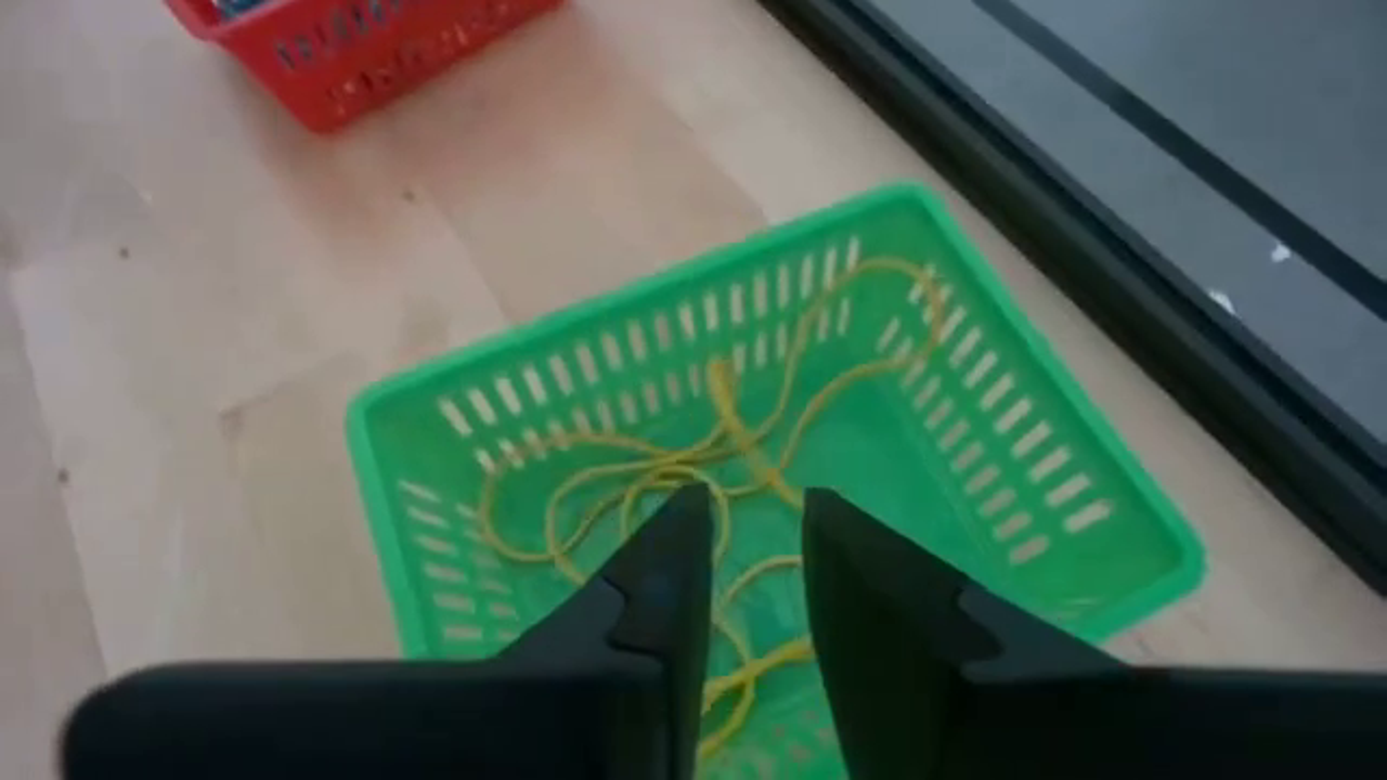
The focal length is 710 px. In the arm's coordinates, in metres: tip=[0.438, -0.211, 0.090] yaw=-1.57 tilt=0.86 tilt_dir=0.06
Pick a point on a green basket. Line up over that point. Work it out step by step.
Green basket: pixel (965, 445)
Spot straight below the gripper: (759, 624)
Error right in the image ~ 0.057 m
Error up in the image ~ 0.043 m
Image right, in the arm's axes = (cos(yaw), sin(yaw)) = (cos(-1.57), sin(-1.57)) = (0.001, -1.000)
Image up, in the arm's axes = (-sin(yaw), cos(yaw)) = (1.000, 0.001)
Move = error right * image right + error up * image up = 0.057 * (0.001, -1.000) + 0.043 * (1.000, 0.001) = (0.043, -0.057) m
Goal = tip + move = (0.438, -0.211) + (0.043, -0.057) = (0.481, -0.268) m
Length of the move = sqrt(0.043**2 + (-0.057)**2) = 0.071 m
Lined up before moving (within 0.02 m)? 0.071 >= 0.02, so no
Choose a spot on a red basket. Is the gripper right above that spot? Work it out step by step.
Red basket: pixel (339, 55)
Spot straight below the gripper: (759, 624)
Error right in the image ~ -0.143 m
Error up in the image ~ 0.188 m
Image right, in the arm's axes = (cos(yaw), sin(yaw)) = (cos(-1.57), sin(-1.57)) = (0.001, -1.000)
Image up, in the arm's axes = (-sin(yaw), cos(yaw)) = (1.000, 0.001)
Move = error right * image right + error up * image up = -0.143 * (0.001, -1.000) + 0.188 * (1.000, 0.001) = (0.188, 0.143) m
Goal = tip + move = (0.438, -0.211) + (0.188, 0.143) = (0.626, -0.068) m
Length of the move = sqrt(0.188**2 + 0.143**2) = 0.236 m
Lined up (within 0.02 m)? 0.236 >= 0.02, so no
